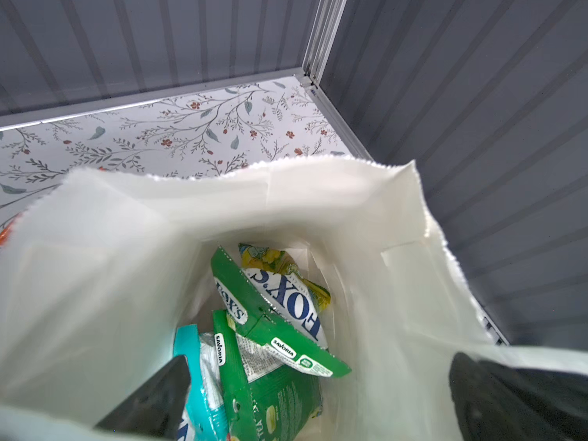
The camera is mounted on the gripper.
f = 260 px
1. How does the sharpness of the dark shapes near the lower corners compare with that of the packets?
The dark shapes are noticeably more blurred than the packets.
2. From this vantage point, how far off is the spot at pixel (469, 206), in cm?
44.7 centimeters
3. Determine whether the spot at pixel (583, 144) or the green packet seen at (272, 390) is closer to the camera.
The green packet seen at (272, 390)
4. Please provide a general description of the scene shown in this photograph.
The photograph looks down into an open white bag with a jagged upper edge, which holds several colourful packets, including green ones. Behind the bag are a pale surface with a floral and leaf pattern and dark grey, ribbed panels. Dark, blurred shapes, probably the gripper's fingers, appear near the lower edge on both sides.
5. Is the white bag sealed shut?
No, it is open.
